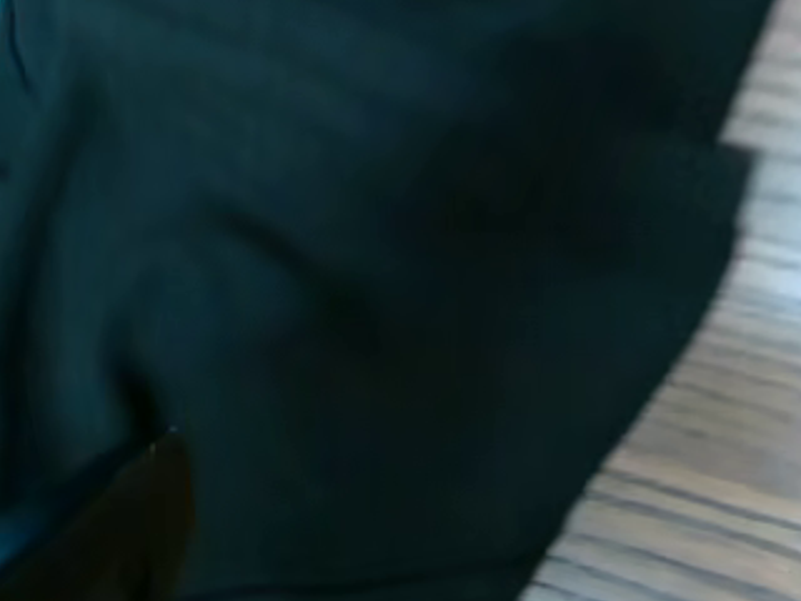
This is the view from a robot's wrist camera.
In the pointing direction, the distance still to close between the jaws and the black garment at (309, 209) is 7.7cm.
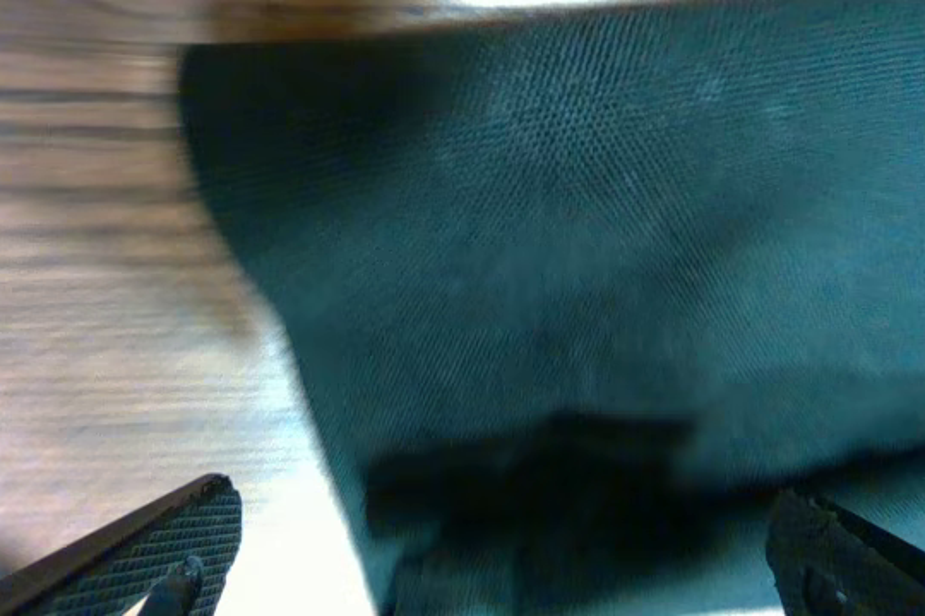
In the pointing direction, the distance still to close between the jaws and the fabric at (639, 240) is 3.0cm.
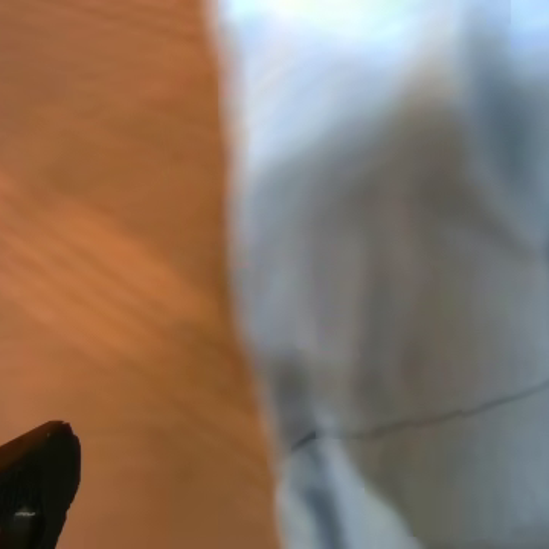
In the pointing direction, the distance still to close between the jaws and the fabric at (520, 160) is 3.5cm.
